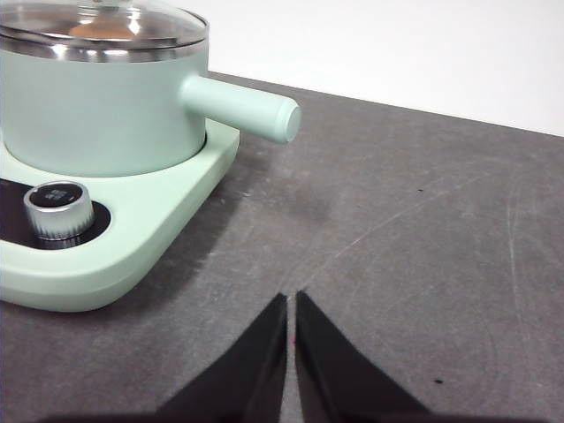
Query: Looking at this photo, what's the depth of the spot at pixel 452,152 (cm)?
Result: Somewhere near 54.7cm.
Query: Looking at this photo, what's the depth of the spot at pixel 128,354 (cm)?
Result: Somewhere near 23.4cm.
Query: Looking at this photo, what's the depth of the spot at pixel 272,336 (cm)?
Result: Somewhere near 9.2cm.
